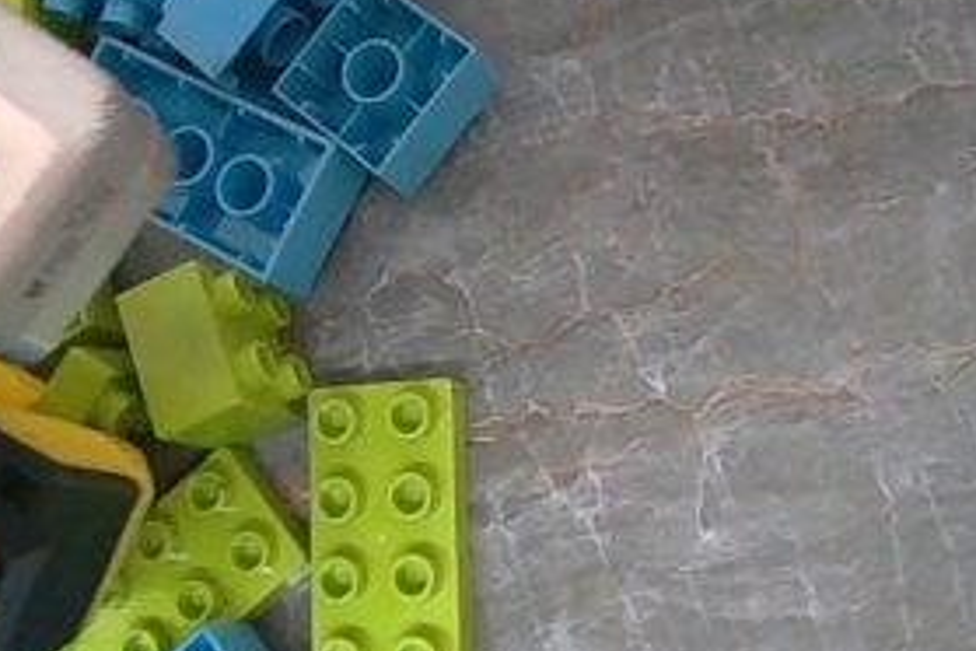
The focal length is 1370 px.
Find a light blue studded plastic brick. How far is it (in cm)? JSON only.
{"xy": [264, 187], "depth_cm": 29.2}
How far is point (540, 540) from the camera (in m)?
0.276
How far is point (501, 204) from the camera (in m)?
0.288
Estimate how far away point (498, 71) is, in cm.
29.3
